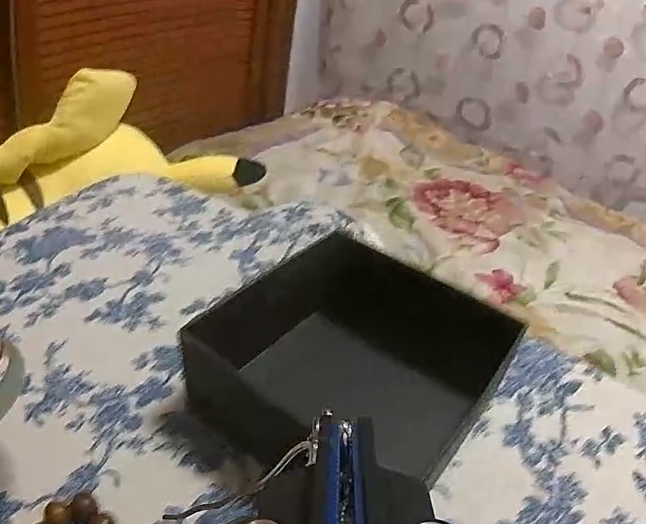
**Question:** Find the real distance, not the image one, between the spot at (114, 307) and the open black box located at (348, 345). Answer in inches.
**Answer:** About 6.1 inches apart.

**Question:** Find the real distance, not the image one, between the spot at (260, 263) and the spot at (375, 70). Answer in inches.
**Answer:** About 79.4 inches apart.

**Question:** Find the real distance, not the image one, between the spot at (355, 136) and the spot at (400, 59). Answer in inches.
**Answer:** About 39.4 inches apart.

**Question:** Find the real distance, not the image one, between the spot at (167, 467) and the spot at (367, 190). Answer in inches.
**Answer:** About 36.9 inches apart.

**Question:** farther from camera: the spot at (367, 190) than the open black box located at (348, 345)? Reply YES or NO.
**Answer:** YES.

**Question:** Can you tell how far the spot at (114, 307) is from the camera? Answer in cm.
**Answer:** It's roughly 31.7 centimeters from the lens.

